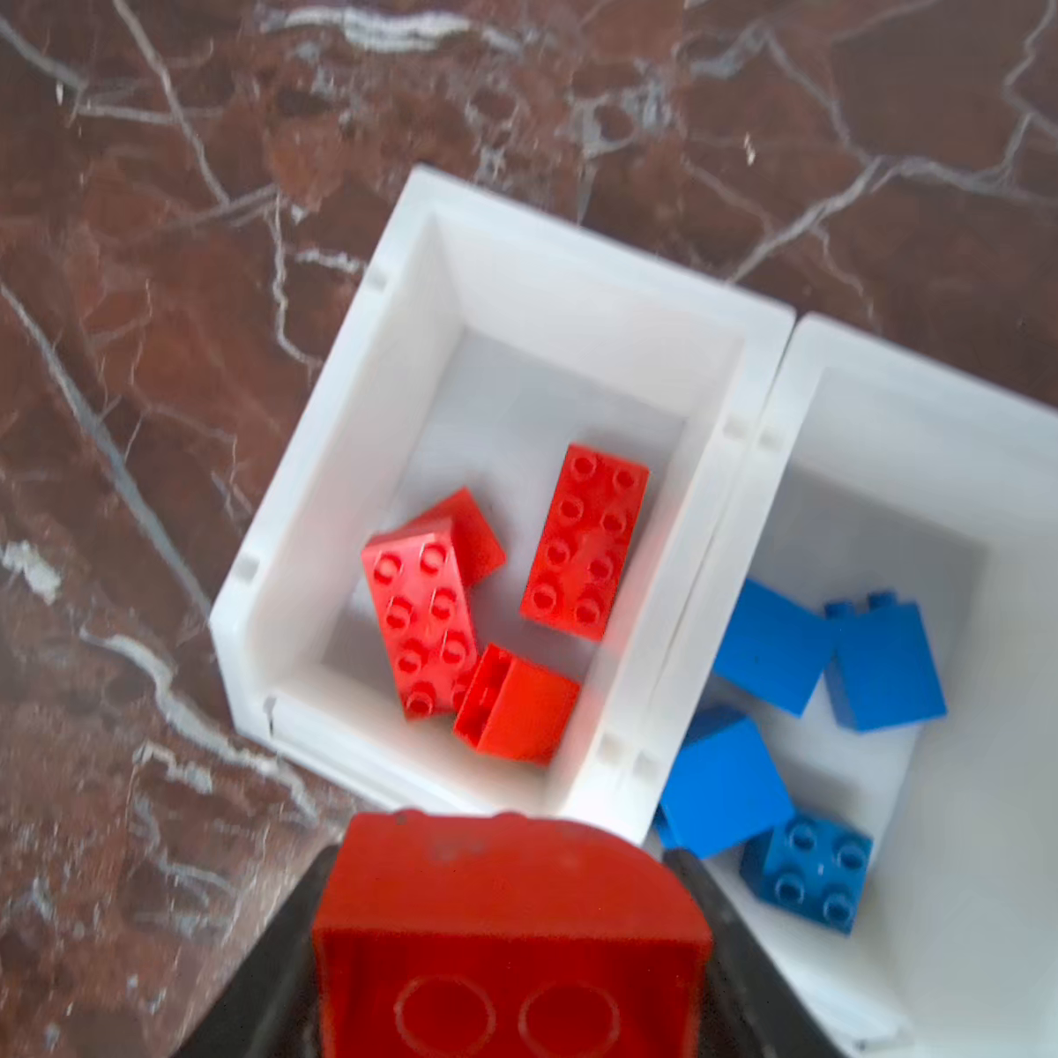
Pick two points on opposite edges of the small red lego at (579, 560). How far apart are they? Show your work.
Real size ≈ 6.4 cm
Opposite edges: (559, 630), (611, 456)
Size in the image = √((611 − 559)² + (630 − 456)²) = 182 px
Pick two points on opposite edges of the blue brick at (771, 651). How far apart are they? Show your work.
Real size ≈ 3.2 cm
Opposite edges: (750, 693), (796, 604)
Size in the image = √((796 − 750)² + (693 − 604)²) = 100 px
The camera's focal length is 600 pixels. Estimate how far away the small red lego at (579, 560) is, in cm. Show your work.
Depth = focal length × real size ÷ size in the image = 600 × 6.4 ÷ 182 = 21.1 cm
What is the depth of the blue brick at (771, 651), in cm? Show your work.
Depth = focal length × real size ÷ size in the image = 600 × 3.2 ÷ 100 = 19.2 cm
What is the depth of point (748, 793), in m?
0.193
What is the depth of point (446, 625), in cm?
21.0
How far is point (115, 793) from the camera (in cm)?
24.6
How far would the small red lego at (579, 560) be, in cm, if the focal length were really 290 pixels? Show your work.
Depth = focal length × real size ÷ size in the image = 290 × 6.4 ÷ 182 = 10.2 cm
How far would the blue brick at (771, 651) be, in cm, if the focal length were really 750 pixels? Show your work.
Depth = focal length × real size ÷ size in the image = 750 × 3.2 ÷ 100 = 24.0 cm
